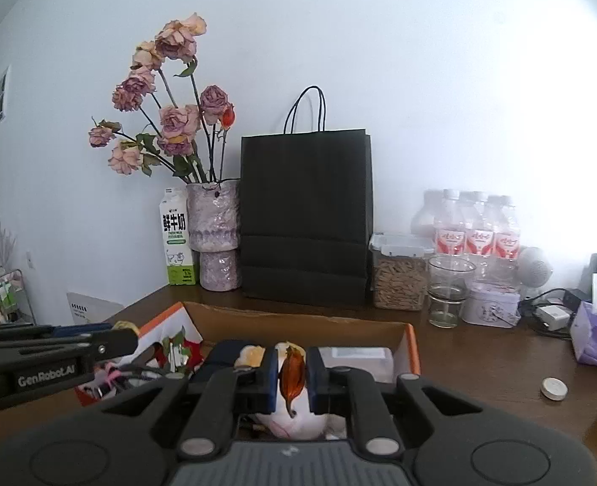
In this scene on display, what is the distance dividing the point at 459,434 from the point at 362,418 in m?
0.023

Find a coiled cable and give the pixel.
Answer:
(129, 374)

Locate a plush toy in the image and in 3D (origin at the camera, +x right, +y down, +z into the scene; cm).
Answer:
(290,423), at (-0.6, 15.7, 24.1)

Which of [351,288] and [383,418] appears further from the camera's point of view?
[351,288]

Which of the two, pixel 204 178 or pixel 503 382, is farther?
pixel 204 178

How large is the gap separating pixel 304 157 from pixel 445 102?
0.318m

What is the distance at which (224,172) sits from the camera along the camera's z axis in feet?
2.432

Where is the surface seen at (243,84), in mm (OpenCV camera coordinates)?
(-127, -379, 671)

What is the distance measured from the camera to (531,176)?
1.695ft

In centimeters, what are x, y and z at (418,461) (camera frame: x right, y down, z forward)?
(2.3, 4.0, 4.5)

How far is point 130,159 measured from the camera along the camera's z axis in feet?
1.876

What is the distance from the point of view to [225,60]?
668 mm

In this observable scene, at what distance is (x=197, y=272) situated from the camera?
747mm

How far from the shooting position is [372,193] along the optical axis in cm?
62.0

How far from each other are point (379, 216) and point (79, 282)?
1162 millimetres

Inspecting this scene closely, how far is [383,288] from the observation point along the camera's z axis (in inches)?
22.31

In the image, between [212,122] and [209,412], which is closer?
[209,412]

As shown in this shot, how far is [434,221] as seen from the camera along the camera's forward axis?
603 mm

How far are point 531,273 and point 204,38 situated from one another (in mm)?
934
